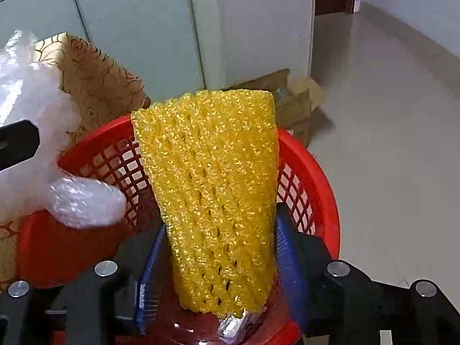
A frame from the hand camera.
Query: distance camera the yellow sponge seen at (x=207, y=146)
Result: 0.102 metres
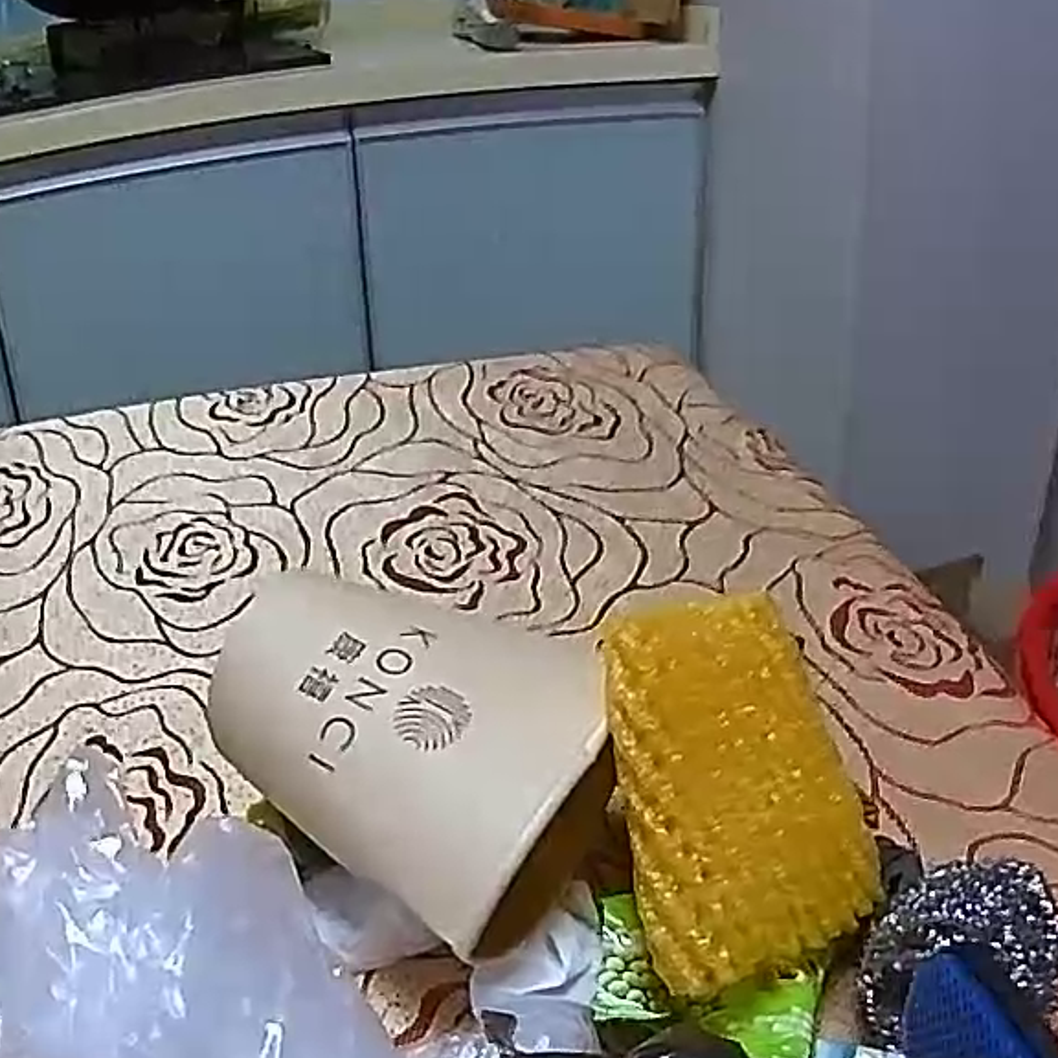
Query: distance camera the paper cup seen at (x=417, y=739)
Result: 0.230 metres
